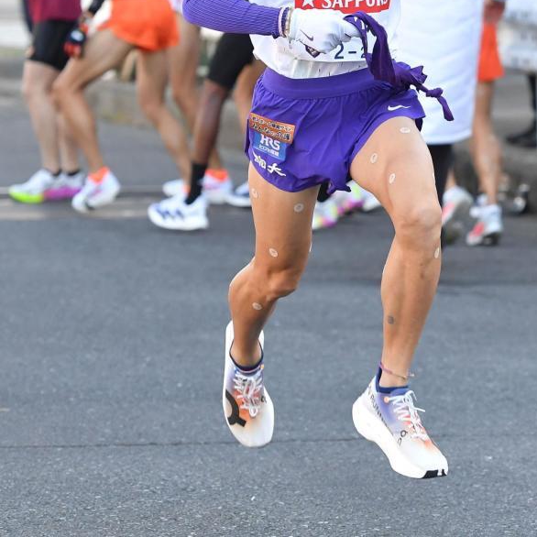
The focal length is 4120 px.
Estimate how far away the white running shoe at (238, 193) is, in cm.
2293.7
